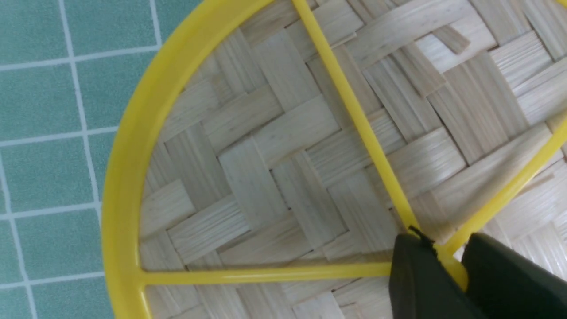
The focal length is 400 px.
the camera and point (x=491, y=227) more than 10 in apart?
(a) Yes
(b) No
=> b
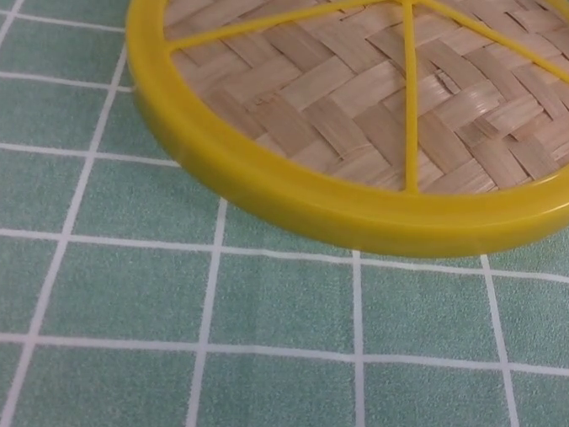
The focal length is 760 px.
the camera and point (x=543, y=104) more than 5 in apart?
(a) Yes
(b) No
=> a
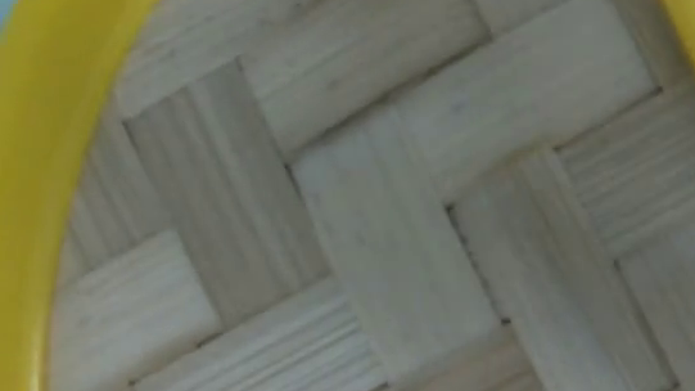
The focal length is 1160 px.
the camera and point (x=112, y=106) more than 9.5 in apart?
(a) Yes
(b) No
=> b
